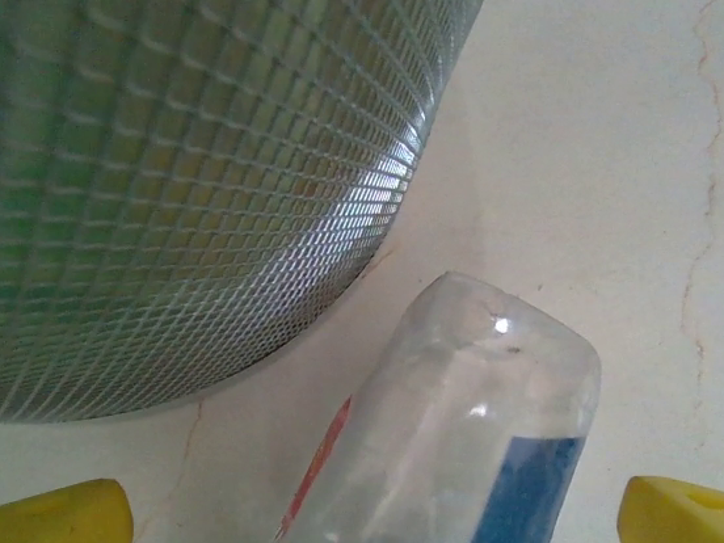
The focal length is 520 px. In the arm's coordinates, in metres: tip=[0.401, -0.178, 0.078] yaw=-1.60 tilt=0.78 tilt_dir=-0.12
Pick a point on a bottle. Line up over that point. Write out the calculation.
Bottle: pixel (468, 432)
Where the gripper would land: (370, 504)
Offset right in the image ≈ 0.021 m
Offset up in the image ≈ 0.015 m
Image right, in the arm's axes = (cos(yaw), sin(yaw)) = (cos(-1.60), sin(-1.60)) = (-0.029, -1.000)
Image up, in the arm's axes = (-sin(yaw), cos(yaw)) = (1.000, -0.029)
Move = offset right * image right + offset up * image up = 0.021 * (-0.029, -1.000) + 0.015 * (1.000, -0.029) = (0.014, -0.021) m
New position = tip + move = (0.401, -0.178) + (0.014, -0.021) = (0.415, -0.199) m
Length of the move = sqrt(0.014^2 + (-0.021)^2) = 0.025 m
Lined up to begin with (within 0.02 m)? 0.025 >= 0.02, so no
